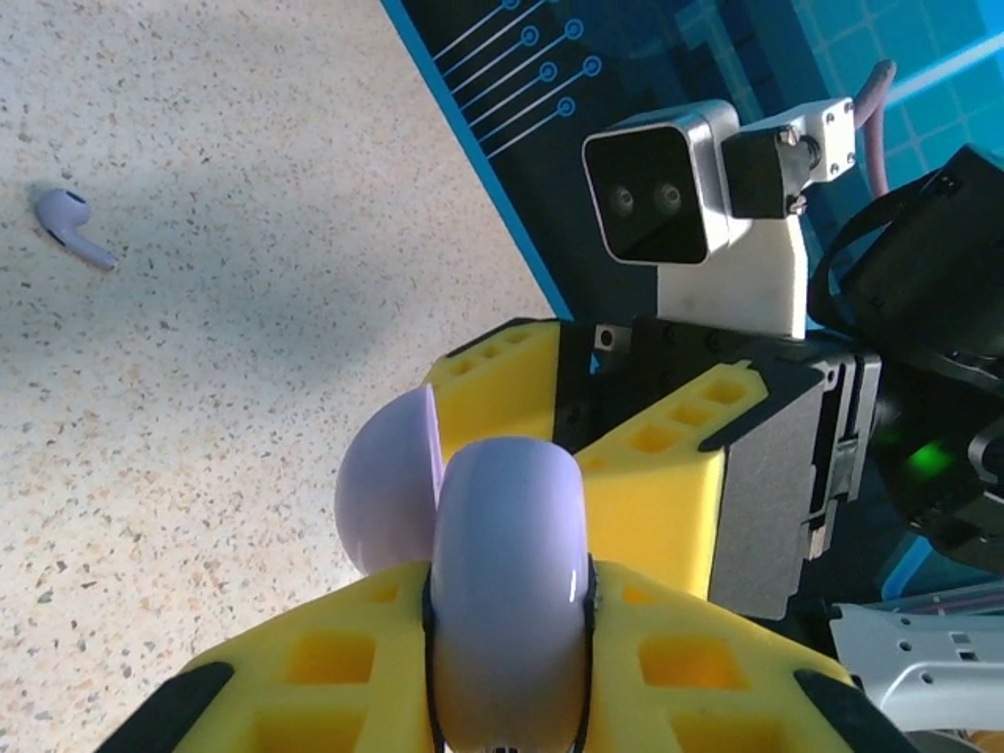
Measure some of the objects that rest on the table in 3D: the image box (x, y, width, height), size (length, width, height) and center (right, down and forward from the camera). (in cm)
1. white earbud: [35, 188, 83, 82], [3.1, 1.0, 1.6], [-15.8, -5.4, 22.6] cm

